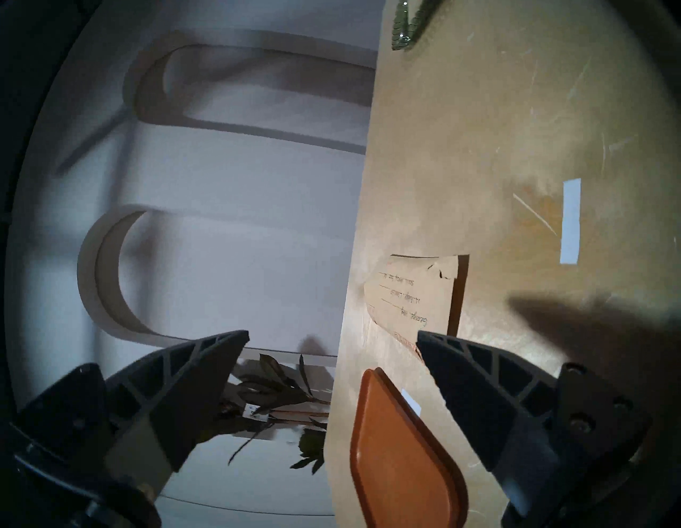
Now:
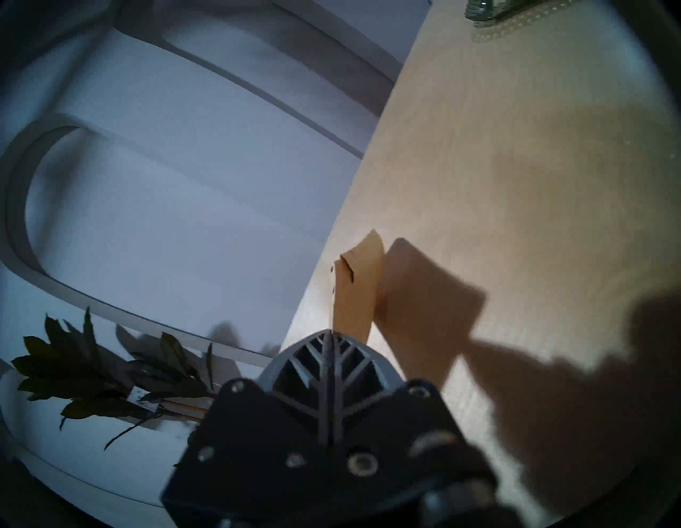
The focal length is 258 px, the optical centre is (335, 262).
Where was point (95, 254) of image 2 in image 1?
[192, 306]
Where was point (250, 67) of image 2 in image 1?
[267, 115]
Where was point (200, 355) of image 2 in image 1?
[294, 367]
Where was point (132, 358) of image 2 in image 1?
[240, 381]
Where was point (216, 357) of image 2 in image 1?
[308, 366]
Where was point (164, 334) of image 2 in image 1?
[262, 356]
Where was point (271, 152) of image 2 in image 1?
[306, 182]
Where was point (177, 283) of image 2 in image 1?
[263, 312]
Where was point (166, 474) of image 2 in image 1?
[285, 480]
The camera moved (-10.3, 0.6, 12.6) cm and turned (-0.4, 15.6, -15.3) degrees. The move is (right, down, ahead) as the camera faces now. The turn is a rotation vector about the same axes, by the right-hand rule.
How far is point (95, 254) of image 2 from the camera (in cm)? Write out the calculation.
Match in image 1: (192, 306)
Lens distortion: too large to triangulate
Depth by eye: about 112.3 cm
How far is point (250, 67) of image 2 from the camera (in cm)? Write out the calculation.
Match in image 1: (267, 115)
Lens distortion: too large to triangulate
Depth by eye: about 137.2 cm
